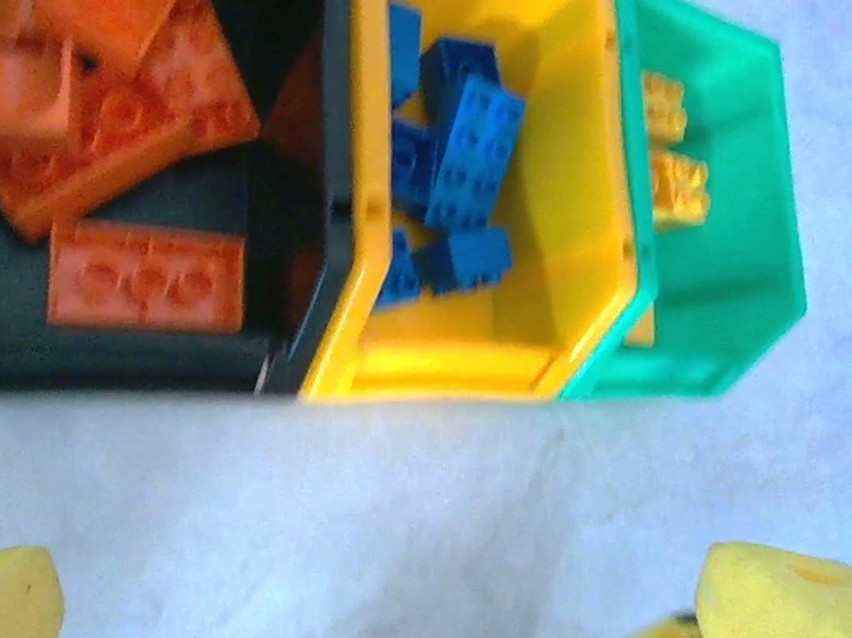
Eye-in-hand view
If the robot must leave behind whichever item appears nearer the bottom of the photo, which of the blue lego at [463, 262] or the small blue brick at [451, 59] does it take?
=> the small blue brick
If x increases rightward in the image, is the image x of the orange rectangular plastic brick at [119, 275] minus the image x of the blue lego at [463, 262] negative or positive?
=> negative
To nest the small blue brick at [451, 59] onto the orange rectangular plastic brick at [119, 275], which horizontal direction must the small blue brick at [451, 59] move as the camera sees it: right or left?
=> left
